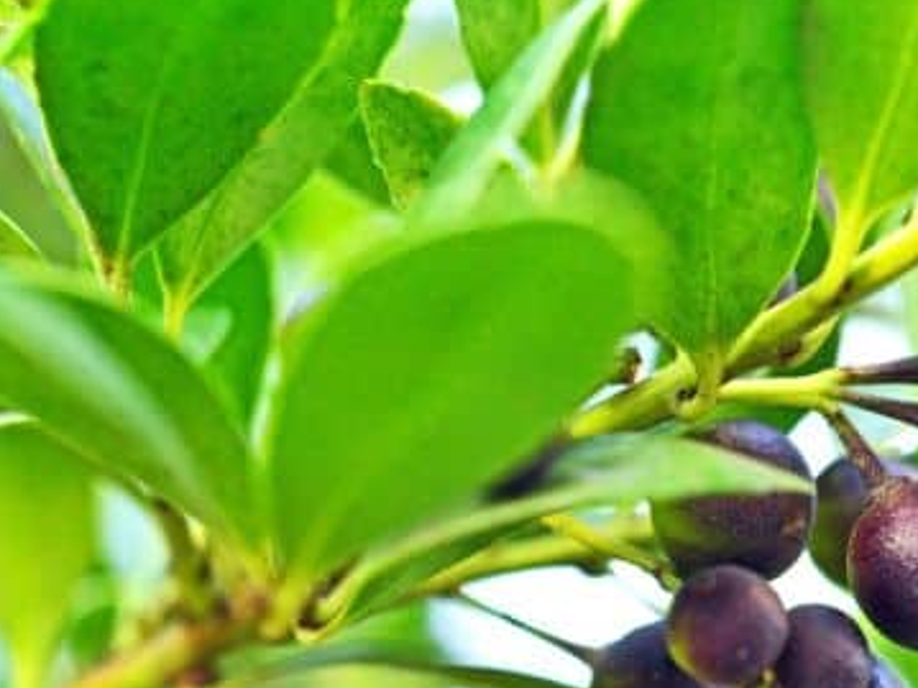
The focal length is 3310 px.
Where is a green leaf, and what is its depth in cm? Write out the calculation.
Position in the image: (574, 492)
Endpoints: (349, 604), (804, 482)
Size in pixels = √((804 − 349)² + (604 − 482)²) = 471 px
True size ≈ 1.7 cm
Depth = focal length × true size ÷ size in pixels = 3310 × 1.7 ÷ 471 = 11.9 cm
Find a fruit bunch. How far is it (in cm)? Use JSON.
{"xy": [863, 548], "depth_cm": 13.3}
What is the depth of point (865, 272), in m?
0.13
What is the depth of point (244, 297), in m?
0.16
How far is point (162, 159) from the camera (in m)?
0.13
